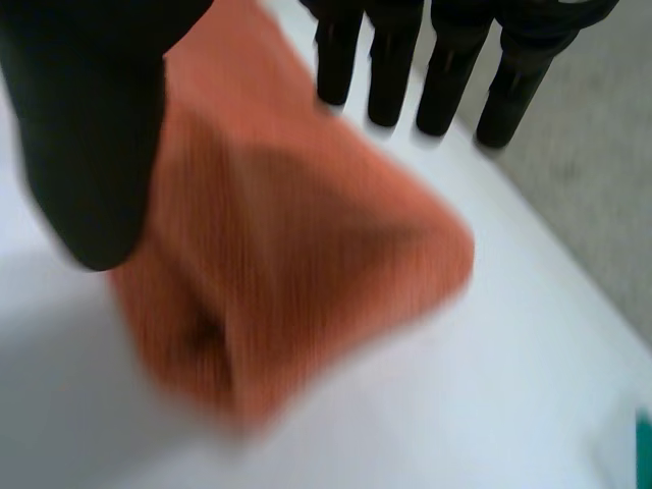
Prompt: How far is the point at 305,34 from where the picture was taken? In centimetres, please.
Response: 43.3 centimetres

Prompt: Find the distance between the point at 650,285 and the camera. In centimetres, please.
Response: 54.3 centimetres

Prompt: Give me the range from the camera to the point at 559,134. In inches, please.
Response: 23.0 inches

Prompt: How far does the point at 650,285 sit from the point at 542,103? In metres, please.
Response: 0.296 metres

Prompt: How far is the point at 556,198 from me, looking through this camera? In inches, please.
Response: 23.6 inches

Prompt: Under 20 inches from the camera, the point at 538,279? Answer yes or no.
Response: Yes

